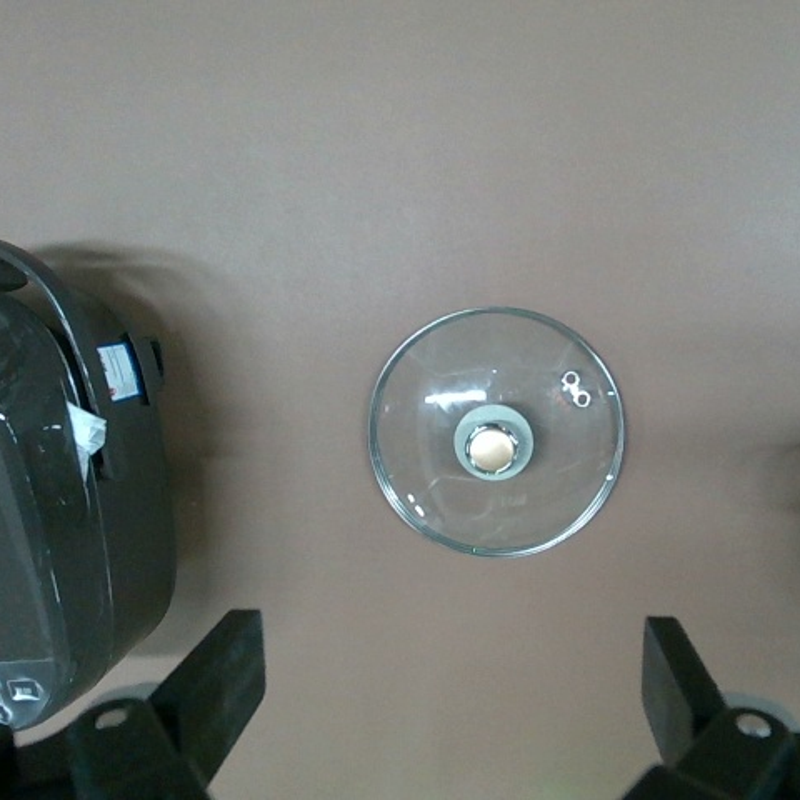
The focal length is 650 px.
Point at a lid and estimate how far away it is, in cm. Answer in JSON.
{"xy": [495, 429], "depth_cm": 55.2}
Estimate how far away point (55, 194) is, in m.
0.592
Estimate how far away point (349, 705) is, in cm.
67.2
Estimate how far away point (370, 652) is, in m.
0.660
